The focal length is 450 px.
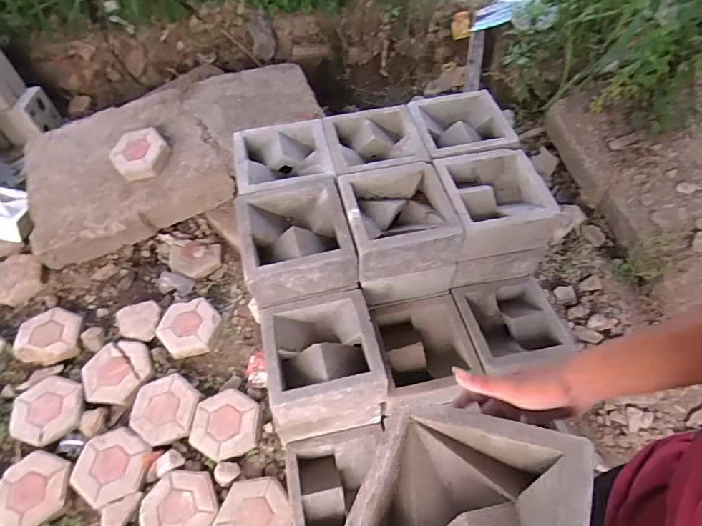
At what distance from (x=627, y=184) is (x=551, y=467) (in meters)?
1.481

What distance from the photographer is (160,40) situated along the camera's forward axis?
2073 mm

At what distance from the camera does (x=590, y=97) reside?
68.88 inches

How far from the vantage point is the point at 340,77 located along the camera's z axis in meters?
2.314

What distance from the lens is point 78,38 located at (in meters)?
2.059

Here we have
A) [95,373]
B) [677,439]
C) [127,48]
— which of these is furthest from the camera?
[127,48]

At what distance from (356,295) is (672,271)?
45.43 inches

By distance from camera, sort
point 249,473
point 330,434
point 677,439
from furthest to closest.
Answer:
point 249,473
point 330,434
point 677,439

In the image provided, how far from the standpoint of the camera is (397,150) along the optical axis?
39.67 inches

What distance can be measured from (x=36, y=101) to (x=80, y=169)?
0.632 metres

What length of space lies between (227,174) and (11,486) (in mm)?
1155

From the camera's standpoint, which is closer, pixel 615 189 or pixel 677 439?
pixel 677 439

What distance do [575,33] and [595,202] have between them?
78.0 centimetres

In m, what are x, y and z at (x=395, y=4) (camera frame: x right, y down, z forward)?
(0.226, -1.318, 2.278)

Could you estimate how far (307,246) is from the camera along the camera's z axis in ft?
2.713

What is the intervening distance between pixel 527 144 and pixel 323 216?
1.540m

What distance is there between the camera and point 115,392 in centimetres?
144.1

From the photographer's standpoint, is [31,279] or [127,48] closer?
[31,279]

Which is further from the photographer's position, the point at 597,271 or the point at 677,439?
the point at 597,271

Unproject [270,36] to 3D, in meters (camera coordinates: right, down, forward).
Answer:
(-0.373, -1.057, 2.084)

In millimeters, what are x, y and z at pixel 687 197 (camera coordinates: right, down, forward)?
(1115, -217, 1474)

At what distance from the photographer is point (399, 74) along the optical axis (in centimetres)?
236.5

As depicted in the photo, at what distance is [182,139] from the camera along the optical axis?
176.8 centimetres
